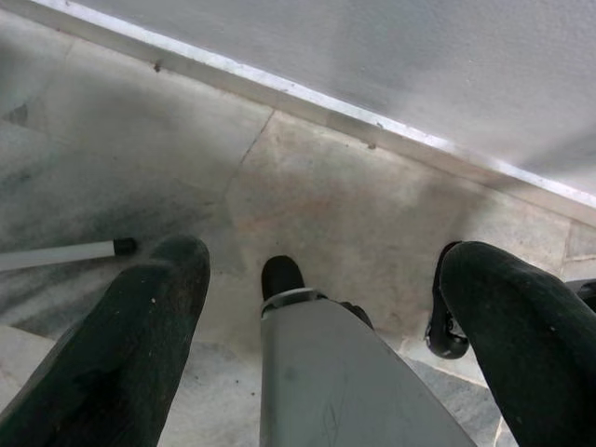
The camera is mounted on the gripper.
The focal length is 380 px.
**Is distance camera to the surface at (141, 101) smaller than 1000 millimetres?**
Yep.

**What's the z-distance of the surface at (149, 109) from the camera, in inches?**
That's 24 inches.

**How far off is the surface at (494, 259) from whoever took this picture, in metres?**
Around 0.08 metres.

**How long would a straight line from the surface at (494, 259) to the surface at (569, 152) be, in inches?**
I'd say 18 inches.

